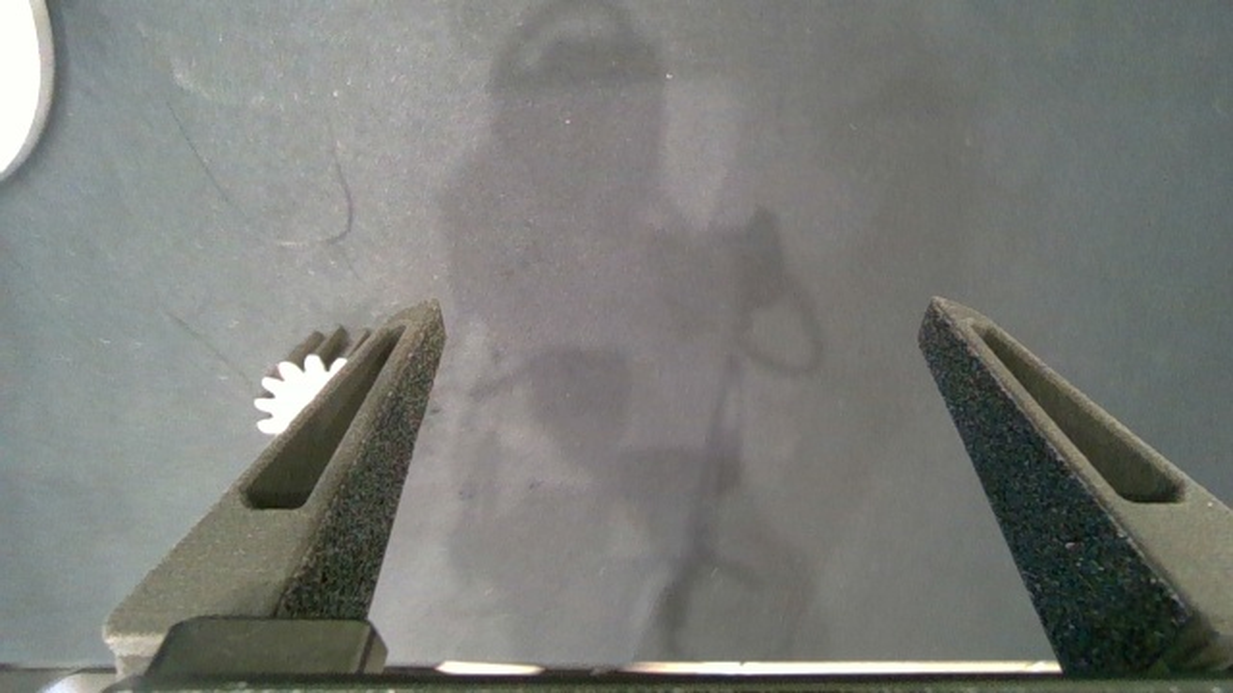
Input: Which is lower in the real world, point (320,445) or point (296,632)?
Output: point (320,445)
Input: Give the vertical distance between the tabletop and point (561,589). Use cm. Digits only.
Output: 0.0
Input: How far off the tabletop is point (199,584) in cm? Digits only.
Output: 18.8
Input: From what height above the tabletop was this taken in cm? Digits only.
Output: 24.2
